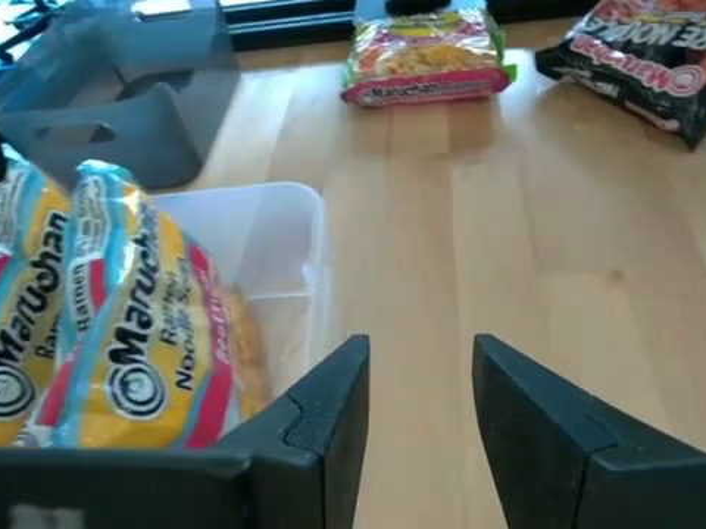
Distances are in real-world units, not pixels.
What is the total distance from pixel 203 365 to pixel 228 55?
345mm

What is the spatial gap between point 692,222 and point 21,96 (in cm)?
49.0

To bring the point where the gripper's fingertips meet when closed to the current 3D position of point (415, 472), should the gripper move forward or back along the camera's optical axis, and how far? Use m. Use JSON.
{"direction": "forward", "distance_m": 0.111}

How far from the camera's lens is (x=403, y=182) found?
0.34 meters

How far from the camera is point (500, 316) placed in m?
0.26

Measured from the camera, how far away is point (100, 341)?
166 millimetres

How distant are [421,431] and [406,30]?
342 mm

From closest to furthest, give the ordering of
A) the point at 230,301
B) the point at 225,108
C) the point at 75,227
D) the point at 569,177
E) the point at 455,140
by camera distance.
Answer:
the point at 75,227 → the point at 230,301 → the point at 569,177 → the point at 455,140 → the point at 225,108

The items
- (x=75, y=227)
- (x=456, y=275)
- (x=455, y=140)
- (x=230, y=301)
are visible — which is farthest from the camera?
(x=455, y=140)

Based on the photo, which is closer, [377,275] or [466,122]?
[377,275]

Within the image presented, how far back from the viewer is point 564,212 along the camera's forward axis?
11.88 inches

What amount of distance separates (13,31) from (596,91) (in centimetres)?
358.2

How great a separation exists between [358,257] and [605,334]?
15.0cm

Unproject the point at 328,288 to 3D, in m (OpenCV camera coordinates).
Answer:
(-0.015, 0.015, 0.297)

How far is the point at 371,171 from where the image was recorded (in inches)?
14.10

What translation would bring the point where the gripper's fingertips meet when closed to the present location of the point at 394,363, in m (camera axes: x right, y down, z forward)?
(0.008, 0.034, 0.148)

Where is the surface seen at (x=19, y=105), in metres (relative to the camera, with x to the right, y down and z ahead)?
(-0.258, -0.124, 0.380)

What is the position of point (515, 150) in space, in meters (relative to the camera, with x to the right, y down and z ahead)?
(0.120, -0.084, 0.345)

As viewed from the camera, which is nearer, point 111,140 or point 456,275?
point 456,275

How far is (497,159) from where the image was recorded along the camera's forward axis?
343 millimetres

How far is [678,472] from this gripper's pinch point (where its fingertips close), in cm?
6.9

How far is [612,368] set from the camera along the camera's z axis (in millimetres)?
233

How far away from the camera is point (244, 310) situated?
0.27m

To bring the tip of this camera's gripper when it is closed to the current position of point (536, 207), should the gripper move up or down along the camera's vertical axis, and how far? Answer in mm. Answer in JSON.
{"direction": "up", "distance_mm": 58}

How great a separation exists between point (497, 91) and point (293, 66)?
20.8 centimetres

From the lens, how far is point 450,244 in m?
0.30

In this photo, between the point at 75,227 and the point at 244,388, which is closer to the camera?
the point at 75,227
